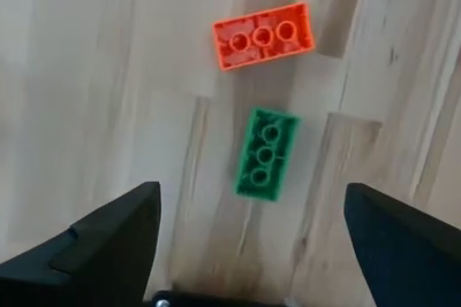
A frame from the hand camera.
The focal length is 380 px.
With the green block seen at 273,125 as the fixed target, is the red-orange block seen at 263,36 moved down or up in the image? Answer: down
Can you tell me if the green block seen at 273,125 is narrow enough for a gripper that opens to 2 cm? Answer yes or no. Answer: no
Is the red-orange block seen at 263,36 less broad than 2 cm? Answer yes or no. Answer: no
